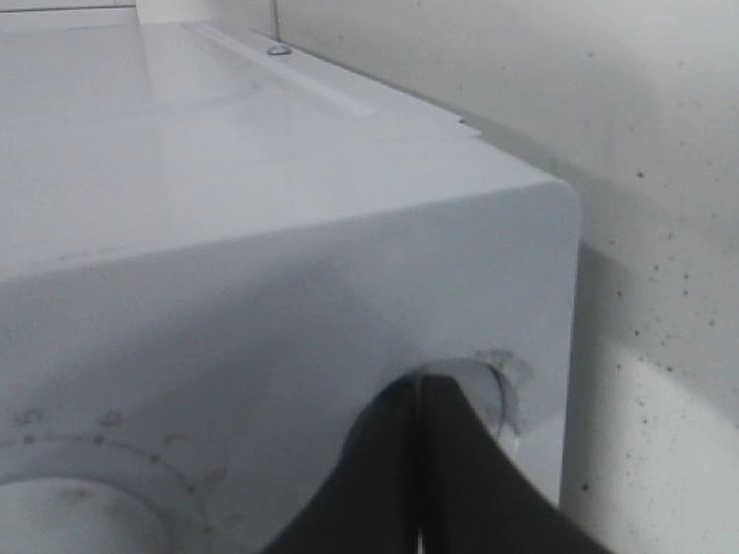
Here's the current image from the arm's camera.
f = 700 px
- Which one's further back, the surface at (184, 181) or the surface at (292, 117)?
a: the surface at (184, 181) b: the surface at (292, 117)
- b
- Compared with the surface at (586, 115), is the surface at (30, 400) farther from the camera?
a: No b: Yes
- a
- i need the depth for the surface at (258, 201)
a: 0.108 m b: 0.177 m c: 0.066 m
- a
